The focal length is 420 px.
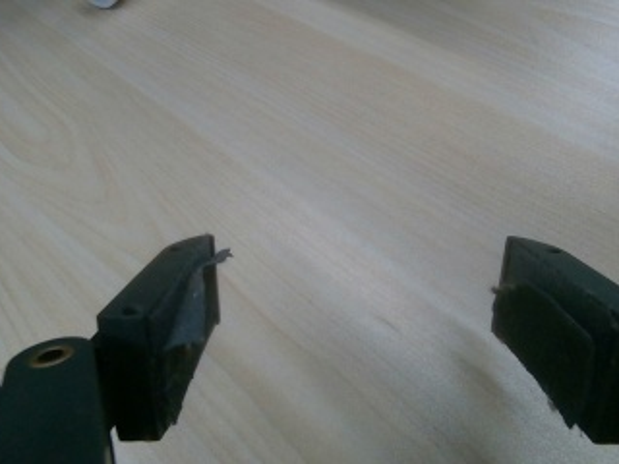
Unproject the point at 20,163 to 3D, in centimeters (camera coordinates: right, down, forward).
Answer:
(-12.9, -3.1, 19.0)

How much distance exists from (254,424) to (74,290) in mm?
82

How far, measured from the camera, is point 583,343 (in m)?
0.068

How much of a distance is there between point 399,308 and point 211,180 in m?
0.088

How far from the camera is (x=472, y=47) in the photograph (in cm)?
18.5

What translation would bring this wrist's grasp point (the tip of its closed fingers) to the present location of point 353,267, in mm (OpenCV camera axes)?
(3, 5, 28)

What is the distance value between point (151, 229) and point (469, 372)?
0.120 meters

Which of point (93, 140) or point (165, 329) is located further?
point (93, 140)

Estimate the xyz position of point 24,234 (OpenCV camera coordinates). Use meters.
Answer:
(-0.113, 0.001, 0.168)

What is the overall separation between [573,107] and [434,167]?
0.203 ft

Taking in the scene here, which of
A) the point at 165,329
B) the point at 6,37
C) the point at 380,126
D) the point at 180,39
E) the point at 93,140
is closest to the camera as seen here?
the point at 165,329

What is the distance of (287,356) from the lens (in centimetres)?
12.9

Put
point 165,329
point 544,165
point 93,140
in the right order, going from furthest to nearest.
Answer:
1. point 93,140
2. point 544,165
3. point 165,329

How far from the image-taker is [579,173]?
14.6 centimetres

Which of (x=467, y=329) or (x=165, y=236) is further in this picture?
(x=165, y=236)

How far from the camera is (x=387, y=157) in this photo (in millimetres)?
161

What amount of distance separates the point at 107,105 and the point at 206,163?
69 mm

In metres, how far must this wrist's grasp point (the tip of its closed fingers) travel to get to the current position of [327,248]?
0.034

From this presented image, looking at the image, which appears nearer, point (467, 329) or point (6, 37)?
point (467, 329)

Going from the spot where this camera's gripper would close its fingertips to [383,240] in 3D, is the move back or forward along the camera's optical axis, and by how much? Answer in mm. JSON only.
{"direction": "forward", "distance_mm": 32}

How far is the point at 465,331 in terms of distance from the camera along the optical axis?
0.125 metres

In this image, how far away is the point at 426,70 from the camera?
0.182m

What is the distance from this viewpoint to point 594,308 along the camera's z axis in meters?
0.067

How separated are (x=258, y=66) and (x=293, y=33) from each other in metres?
0.027

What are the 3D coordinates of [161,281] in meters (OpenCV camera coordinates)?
(-0.026, 0.009, 0.075)

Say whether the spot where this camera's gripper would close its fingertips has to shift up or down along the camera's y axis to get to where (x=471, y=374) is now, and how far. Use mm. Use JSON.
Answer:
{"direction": "down", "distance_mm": 34}

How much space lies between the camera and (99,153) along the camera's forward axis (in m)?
0.186
